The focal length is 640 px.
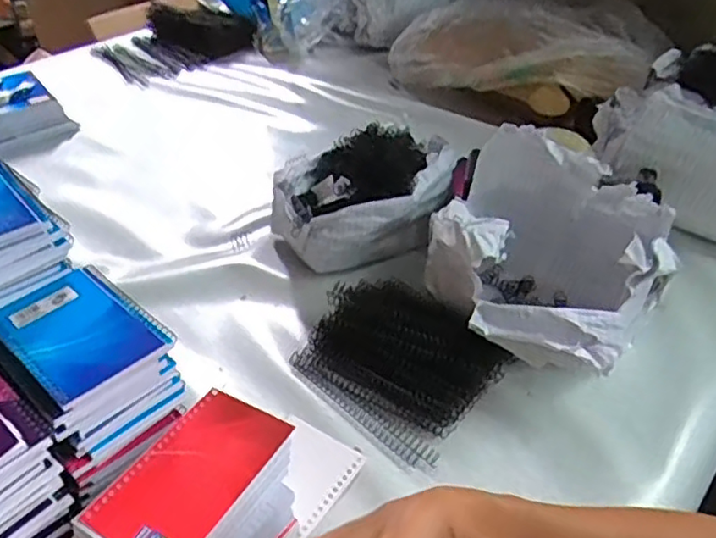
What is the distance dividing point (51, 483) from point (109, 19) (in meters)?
1.217

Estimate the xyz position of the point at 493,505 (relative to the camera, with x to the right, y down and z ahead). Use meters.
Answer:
(0.078, 0.135, 0.368)

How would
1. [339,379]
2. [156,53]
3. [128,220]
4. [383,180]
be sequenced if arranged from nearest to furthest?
[339,379] < [383,180] < [128,220] < [156,53]

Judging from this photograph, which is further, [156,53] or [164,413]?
[156,53]

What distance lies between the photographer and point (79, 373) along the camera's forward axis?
43.6 centimetres

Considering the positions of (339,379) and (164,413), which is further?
(339,379)

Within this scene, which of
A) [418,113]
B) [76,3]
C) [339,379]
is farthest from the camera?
[76,3]

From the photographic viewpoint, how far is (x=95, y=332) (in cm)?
46.8

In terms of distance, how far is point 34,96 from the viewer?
3.229ft

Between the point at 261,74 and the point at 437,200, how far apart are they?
0.606 m

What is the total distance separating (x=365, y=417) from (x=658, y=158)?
1.448ft

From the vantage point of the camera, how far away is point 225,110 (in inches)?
39.38

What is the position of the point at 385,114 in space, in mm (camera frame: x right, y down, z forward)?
(43, -245, 1016)

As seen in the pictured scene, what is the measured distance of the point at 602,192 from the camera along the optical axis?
598mm

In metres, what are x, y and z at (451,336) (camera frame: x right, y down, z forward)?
(0.086, 0.062, 0.589)

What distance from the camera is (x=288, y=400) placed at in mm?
564

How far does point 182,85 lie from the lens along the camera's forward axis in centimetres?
116.6

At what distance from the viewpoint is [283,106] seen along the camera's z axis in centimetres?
107.4

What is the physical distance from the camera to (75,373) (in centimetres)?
43.6

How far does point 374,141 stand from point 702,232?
38.6cm

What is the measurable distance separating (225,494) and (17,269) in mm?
244

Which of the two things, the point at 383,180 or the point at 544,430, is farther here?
the point at 383,180

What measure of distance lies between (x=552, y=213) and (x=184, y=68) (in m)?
0.846
